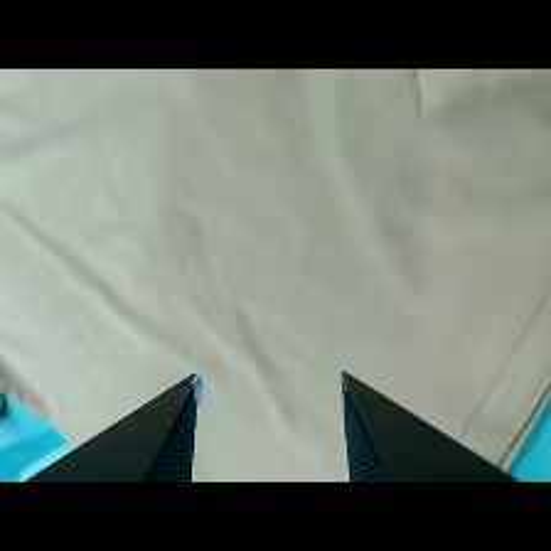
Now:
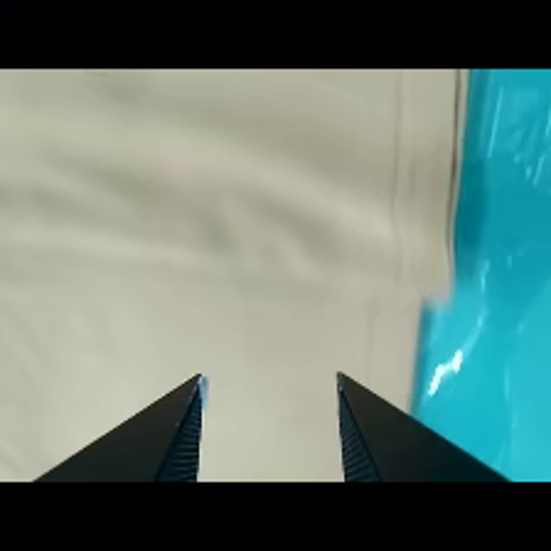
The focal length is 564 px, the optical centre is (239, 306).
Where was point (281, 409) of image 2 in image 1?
hidden
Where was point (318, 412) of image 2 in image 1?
hidden
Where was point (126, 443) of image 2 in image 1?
on the gripper
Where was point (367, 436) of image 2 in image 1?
on the gripper
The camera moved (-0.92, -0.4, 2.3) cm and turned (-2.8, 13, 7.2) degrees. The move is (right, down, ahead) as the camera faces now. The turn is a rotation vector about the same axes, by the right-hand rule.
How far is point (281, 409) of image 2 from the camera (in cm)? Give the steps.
In image 1: hidden, so can't triangulate
Estimated depth ≈ 32.5 cm
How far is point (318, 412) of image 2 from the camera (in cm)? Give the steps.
In image 1: hidden, so can't triangulate
Estimated depth ≈ 31.7 cm
